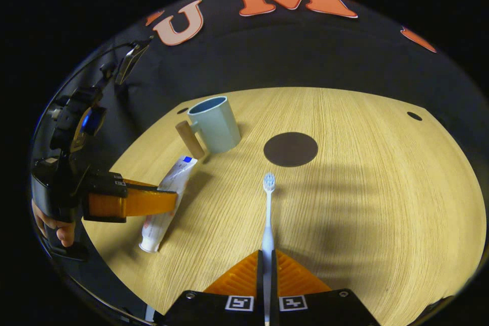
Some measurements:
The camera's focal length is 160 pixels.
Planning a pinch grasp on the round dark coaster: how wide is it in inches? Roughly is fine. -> 4 inches
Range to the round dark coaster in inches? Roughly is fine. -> 11 inches
